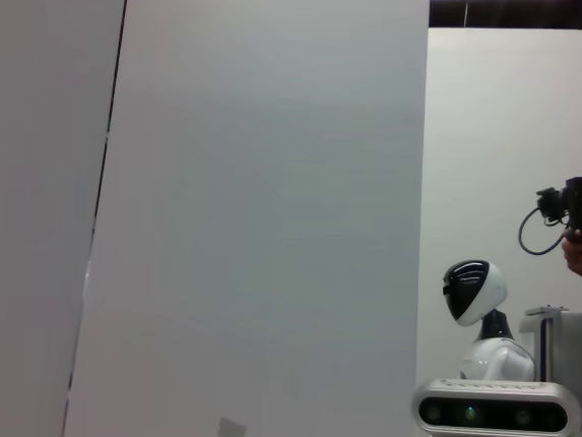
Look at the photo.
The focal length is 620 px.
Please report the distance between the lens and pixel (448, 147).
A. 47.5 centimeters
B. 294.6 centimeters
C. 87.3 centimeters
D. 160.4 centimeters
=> B
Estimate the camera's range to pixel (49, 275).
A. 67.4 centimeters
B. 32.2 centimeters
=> A
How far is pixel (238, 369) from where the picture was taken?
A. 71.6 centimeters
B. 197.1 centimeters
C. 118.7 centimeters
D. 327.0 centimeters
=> A
